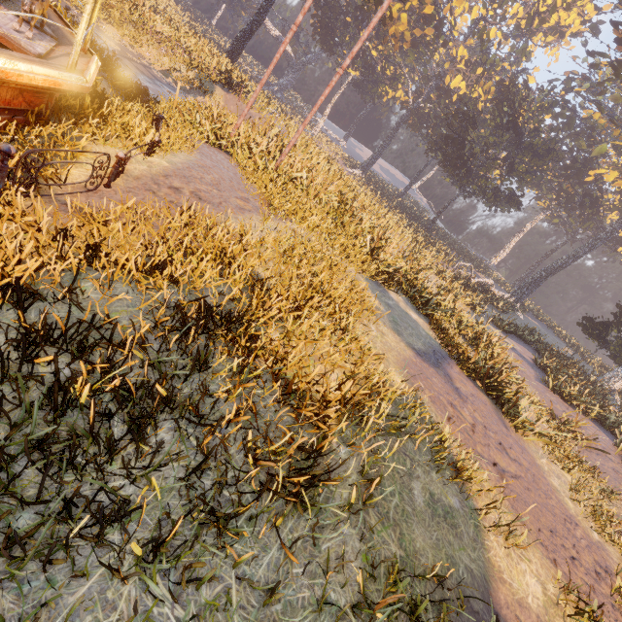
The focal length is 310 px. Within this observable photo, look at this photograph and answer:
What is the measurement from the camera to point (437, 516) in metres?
3.85

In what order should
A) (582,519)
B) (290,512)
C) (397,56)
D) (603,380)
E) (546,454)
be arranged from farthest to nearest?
(397,56) → (603,380) → (546,454) → (582,519) → (290,512)

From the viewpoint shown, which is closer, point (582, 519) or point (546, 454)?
point (582, 519)

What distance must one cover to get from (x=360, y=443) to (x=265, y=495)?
1466mm

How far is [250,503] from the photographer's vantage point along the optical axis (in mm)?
2609

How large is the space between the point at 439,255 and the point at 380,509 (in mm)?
33351

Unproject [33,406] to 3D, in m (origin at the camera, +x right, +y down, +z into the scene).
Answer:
(-2.15, 0.74, 2.41)

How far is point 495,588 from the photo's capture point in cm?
362

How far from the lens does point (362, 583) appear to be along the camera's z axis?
2.56 m

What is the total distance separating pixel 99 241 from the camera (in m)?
4.32

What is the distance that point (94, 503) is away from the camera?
92.5 inches

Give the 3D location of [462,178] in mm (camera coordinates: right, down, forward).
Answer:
(16993, -14916, 34969)

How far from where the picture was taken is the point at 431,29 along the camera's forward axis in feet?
99.6

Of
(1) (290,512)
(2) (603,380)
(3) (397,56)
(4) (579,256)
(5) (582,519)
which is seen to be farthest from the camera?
(3) (397,56)

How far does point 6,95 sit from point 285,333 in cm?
593

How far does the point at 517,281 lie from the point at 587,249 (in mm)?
17727

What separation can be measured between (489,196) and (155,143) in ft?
122

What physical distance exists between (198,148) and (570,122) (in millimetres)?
50278

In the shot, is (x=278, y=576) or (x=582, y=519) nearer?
(x=278, y=576)

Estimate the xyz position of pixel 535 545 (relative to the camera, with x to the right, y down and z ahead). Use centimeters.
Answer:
(359, 374, 496)

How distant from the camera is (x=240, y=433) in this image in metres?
3.24

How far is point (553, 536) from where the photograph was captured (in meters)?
5.61

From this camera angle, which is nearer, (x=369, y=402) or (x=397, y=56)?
(x=369, y=402)
